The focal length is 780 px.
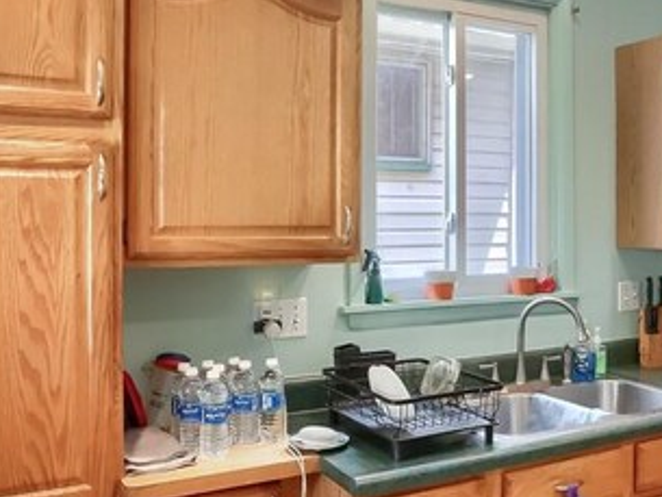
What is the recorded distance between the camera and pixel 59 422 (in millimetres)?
1695

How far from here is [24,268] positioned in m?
1.66

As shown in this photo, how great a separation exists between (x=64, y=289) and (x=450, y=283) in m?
1.27

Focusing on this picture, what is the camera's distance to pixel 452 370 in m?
2.15

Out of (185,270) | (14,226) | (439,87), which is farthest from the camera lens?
(439,87)

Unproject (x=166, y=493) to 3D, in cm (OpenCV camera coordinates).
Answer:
(-34, 52, 176)

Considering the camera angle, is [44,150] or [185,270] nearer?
[44,150]

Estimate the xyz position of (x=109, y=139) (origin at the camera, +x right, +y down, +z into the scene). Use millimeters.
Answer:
(-461, -233, 1743)

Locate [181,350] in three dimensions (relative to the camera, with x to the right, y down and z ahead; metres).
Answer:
(-0.39, 0.27, 2.21)

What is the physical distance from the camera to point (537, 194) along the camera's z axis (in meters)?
2.78

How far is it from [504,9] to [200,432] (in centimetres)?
173

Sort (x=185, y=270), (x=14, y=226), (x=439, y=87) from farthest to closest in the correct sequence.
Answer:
(x=439, y=87)
(x=185, y=270)
(x=14, y=226)

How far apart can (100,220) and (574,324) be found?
1786mm

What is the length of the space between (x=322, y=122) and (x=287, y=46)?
203 millimetres

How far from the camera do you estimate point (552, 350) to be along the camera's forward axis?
2.73 metres

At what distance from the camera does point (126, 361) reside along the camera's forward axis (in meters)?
2.16

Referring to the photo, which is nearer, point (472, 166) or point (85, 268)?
point (85, 268)

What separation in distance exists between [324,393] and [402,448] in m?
0.51

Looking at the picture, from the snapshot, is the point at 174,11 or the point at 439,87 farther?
the point at 439,87

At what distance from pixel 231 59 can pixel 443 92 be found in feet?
3.11

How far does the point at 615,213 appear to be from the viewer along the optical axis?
2.89 meters

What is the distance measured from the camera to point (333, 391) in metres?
2.18

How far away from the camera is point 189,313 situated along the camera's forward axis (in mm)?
2210
